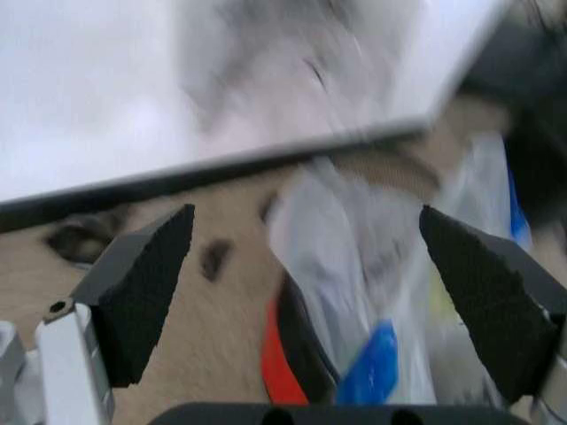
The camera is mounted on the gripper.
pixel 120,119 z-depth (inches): 15.5
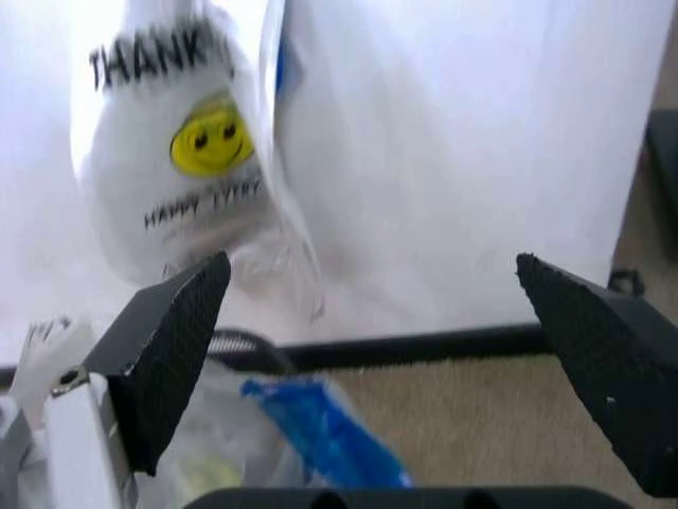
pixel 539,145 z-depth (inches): 16.5
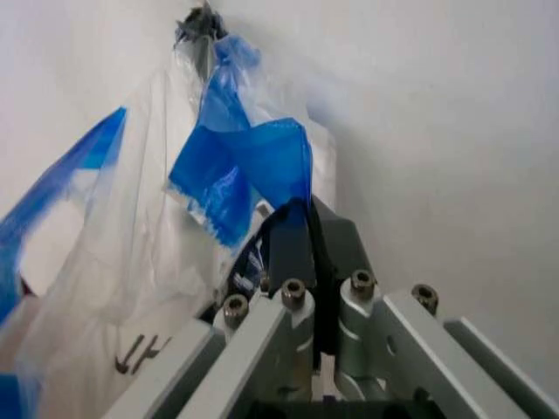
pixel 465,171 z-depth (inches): 13.1
